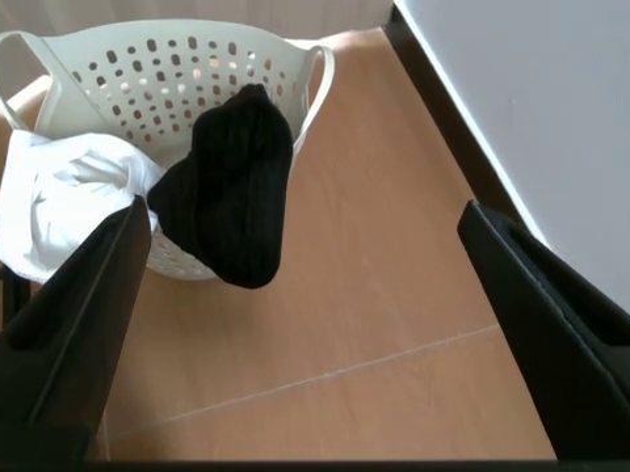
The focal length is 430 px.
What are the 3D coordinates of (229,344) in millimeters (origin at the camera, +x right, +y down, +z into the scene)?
(-158, 199, 763)

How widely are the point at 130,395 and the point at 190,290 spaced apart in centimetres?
21.3

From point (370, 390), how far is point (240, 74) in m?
0.61

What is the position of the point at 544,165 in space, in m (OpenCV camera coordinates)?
(0.411, -0.126, 0.800)

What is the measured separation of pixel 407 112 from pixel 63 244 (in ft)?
2.75

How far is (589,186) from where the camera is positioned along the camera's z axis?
724 millimetres

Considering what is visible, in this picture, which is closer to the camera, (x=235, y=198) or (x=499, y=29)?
(x=235, y=198)

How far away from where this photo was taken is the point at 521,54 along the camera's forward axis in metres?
0.79

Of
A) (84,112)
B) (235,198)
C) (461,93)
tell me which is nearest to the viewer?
(235,198)

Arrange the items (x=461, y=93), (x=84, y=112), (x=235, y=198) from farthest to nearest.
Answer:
(x=461, y=93) > (x=84, y=112) > (x=235, y=198)

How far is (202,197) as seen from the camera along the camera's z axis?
498 mm

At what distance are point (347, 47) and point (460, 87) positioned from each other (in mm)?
340

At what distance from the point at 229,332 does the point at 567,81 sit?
71.1 cm

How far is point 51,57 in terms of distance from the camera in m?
0.60

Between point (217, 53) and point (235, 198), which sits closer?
point (235, 198)

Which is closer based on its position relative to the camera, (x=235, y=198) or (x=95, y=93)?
(x=235, y=198)

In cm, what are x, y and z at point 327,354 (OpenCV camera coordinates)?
(2.1, 21.7, 77.6)

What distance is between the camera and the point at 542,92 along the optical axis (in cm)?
76.3

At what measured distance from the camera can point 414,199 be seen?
94.8 cm

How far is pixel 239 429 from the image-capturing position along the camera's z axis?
0.70m

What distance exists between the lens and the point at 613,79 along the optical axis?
647 millimetres

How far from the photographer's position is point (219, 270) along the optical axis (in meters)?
0.51

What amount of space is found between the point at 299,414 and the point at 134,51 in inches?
26.92
